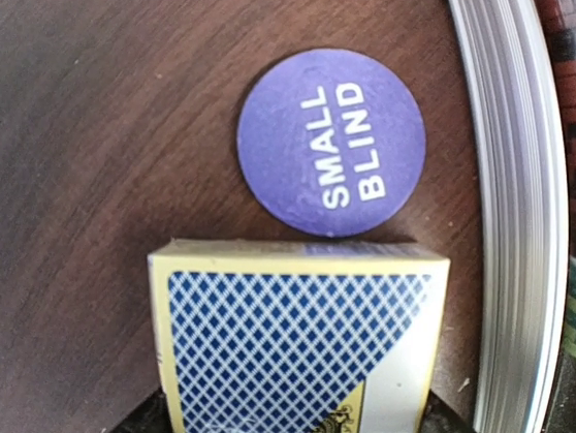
Q: How distant is the surface at (118, 182) from the surface at (445, 169), in cm?
A: 8.9
Q: How far is the surface at (310, 331) from me, looking through this camera, in cm?
A: 6.9
Q: how far apart the surface at (106, 80) and the surface at (425, 362)
Answer in cm.
A: 11.0
Q: How far away does the surface at (118, 182) sit from the point where this was shot, in cm?
A: 8.7
Q: Find the depth of the surface at (503, 71). Answer in cm.
A: 6.3
